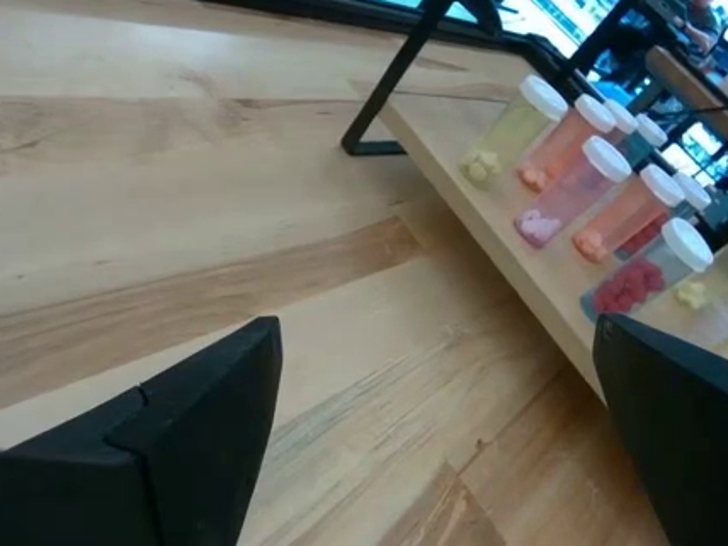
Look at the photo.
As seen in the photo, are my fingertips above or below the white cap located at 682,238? below
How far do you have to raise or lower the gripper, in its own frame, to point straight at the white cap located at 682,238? 0.028 m down
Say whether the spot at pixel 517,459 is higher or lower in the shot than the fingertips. lower
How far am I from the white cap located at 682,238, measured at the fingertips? 0.191 m
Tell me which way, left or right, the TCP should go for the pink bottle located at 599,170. right
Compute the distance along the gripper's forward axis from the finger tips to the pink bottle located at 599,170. 0.168 m
